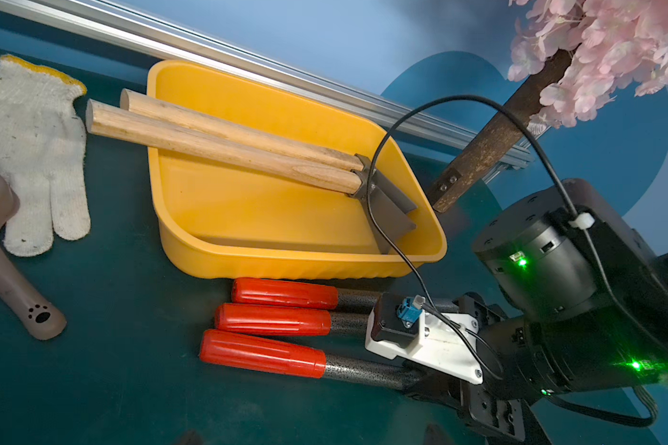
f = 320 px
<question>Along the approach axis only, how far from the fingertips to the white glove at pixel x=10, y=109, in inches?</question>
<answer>10.0</answer>
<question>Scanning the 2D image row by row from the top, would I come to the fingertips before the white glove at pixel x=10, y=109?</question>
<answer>no</answer>
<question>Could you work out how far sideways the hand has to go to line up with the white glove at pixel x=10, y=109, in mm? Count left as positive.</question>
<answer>275</answer>
